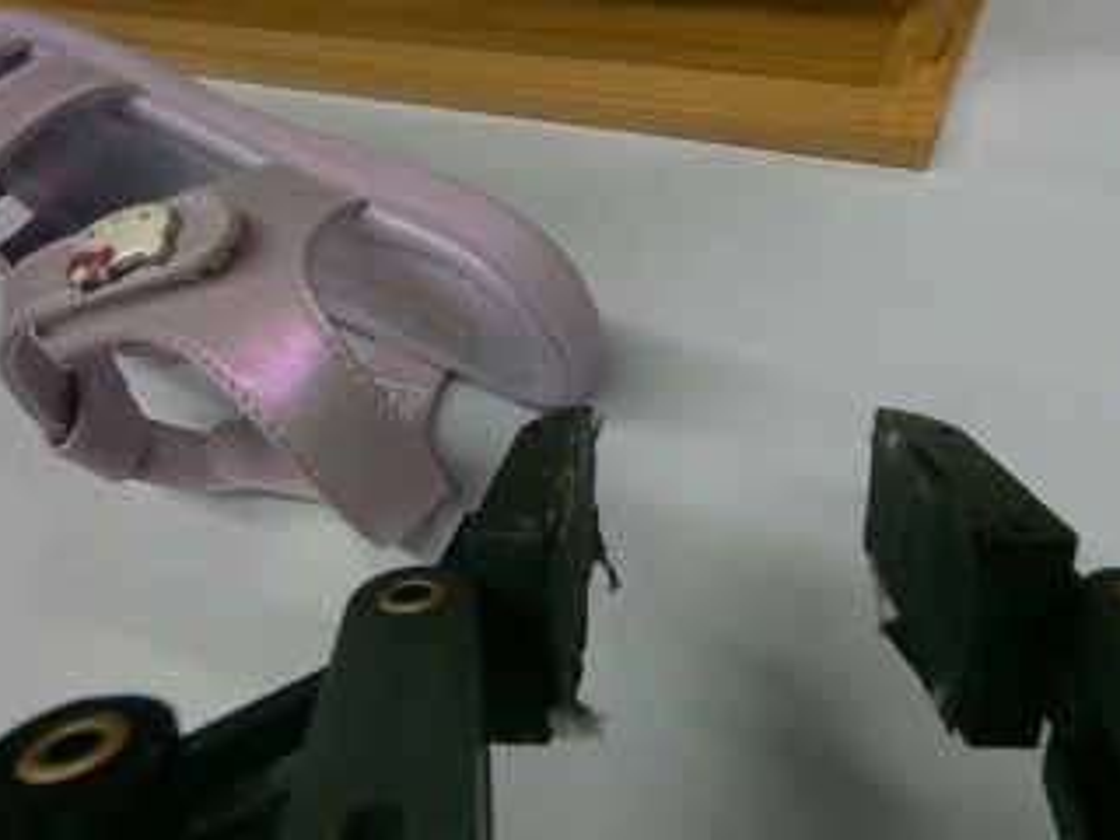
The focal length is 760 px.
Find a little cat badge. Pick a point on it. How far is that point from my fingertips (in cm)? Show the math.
Where the fingertips would meet: at (727, 464), depth ≈ 11.2 cm
Little cat badge: at (124, 243), depth ≈ 11.0 cm
Ahead = object depth - fingertip depth = 11.0 - 11.2 = -0.2 cm
Right of the fingertips ≈ -8.8 cm
Down from the fingertips ≈ -3.2 cm
Straight-line distance = sqrt(ahead^2 + right^2 + down^2) = sqrt((-0.2)^2 + (-8.8)^2 + (-3.2)^2) = 9.4 cm
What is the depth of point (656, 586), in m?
0.139
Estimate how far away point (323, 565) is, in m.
0.151
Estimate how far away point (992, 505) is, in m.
0.074
